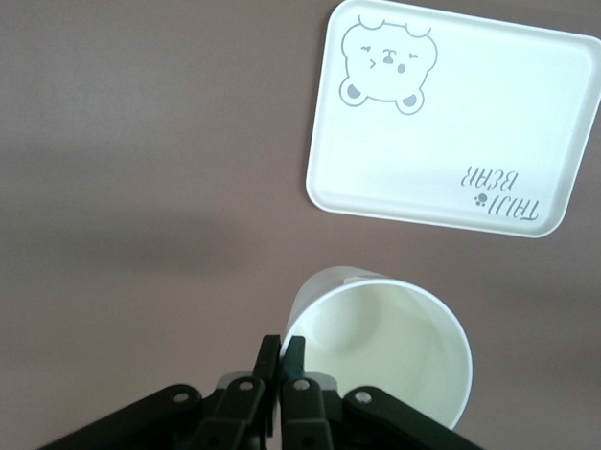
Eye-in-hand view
Input: depth of the point at (433,237)
Round it.
Output: 0.44 m
Input: Which object lies further away from the lens, the point at (297,69) or the point at (326,338)?
Output: The point at (297,69)
Input: the camera and the point at (431,46) less than 0.7 m apart? Write 1 for yes and 0 for no.
Output: 1
Input: The point at (531,416) is how far from the camera? Round it.
Output: 0.51 m
Input: Need depth of the point at (333,341) from the camera. Round it.
Output: 0.22 m
Input: need distance the point at (531,416) to the point at (326,338)
Round it.
Output: 0.46 m
Input: Estimate the real-world distance between the point at (297,69) and the point at (433,237). Round it.
Output: 0.25 m
Input: Depth estimate for the point at (340,59), please. Round it.
Output: 0.39 m
